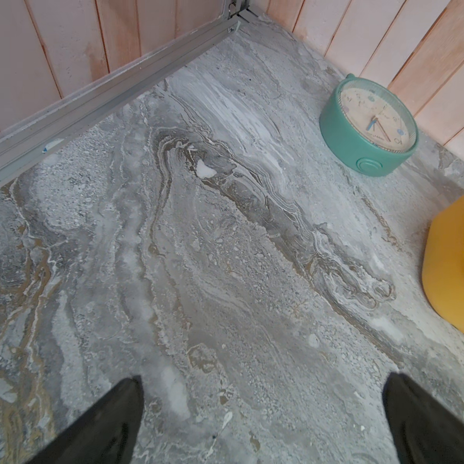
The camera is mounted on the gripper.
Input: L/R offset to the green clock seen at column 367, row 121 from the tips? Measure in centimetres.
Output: 12.8 centimetres to the right
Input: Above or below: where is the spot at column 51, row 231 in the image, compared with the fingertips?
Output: Above
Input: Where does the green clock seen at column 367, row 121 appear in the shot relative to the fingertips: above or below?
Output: Above
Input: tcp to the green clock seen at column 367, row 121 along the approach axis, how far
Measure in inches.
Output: Roughly 11.2 inches
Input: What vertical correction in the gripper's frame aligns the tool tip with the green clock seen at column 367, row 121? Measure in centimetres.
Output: 6.3 centimetres up
